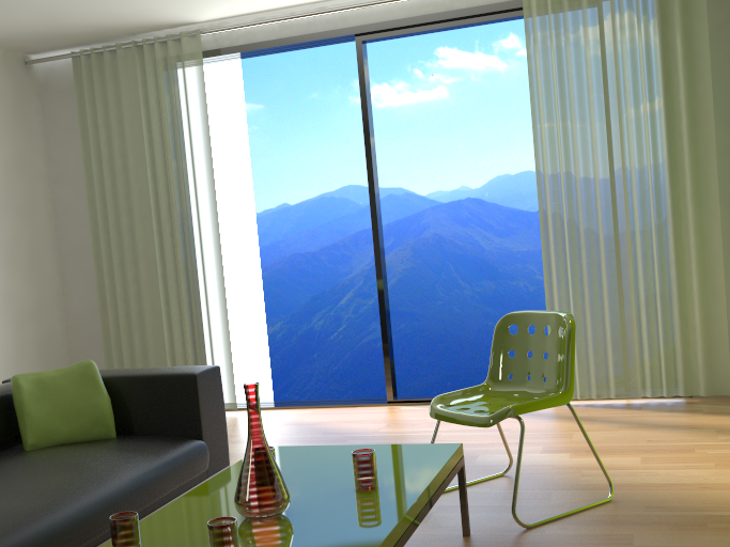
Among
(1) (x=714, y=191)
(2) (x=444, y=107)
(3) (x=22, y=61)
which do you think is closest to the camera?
(1) (x=714, y=191)

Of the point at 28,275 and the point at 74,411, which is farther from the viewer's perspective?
the point at 28,275

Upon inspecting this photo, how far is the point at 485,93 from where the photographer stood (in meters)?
12.1

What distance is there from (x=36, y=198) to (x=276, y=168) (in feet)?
18.8

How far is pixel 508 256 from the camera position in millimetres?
12167

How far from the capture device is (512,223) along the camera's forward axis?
477 inches

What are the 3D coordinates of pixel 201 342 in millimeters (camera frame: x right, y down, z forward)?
(-1123, 474, 6472)

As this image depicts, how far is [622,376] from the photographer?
5.69m

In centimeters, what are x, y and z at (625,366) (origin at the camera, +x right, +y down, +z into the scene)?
(155, 56, 568)

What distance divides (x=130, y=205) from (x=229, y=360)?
1294 mm

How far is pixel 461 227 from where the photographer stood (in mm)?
12275

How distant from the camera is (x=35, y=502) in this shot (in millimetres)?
3109

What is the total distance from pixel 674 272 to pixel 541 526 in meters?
2.49

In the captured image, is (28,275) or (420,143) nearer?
(28,275)

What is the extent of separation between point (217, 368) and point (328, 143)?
8390mm

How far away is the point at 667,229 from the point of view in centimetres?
558

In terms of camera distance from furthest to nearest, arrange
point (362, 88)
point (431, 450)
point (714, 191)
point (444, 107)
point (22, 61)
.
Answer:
point (444, 107) → point (22, 61) → point (362, 88) → point (714, 191) → point (431, 450)

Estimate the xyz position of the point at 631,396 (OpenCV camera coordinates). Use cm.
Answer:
(159, 74, 568)

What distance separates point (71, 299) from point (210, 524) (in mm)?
4881

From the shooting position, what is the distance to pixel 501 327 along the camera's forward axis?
13.6ft

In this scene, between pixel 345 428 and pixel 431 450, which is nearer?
pixel 431 450

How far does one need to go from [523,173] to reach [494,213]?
61 cm

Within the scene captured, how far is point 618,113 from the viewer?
18.3 feet
